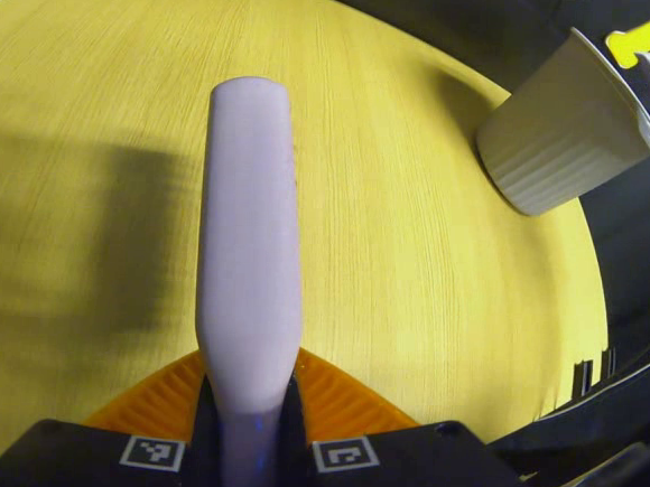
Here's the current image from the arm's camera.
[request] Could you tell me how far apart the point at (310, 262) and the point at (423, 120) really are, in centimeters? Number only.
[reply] 29.9
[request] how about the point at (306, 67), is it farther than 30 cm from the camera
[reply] Yes
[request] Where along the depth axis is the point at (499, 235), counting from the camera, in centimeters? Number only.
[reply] 43.4
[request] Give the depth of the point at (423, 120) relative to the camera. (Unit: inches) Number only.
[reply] 17.7
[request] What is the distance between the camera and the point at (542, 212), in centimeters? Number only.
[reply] 48.5
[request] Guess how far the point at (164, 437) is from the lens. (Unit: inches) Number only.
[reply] 3.0
